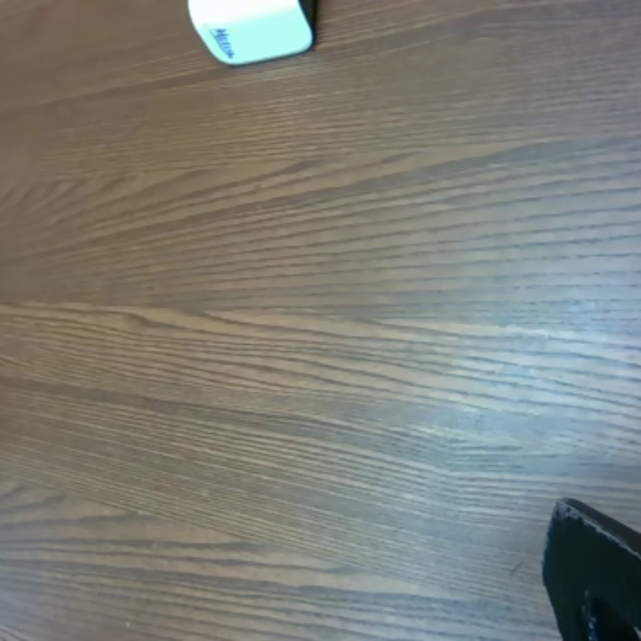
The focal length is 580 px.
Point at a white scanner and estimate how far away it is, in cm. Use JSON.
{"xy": [253, 29], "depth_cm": 44.4}
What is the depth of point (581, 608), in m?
0.084
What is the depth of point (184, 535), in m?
0.431
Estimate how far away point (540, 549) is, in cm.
32.8
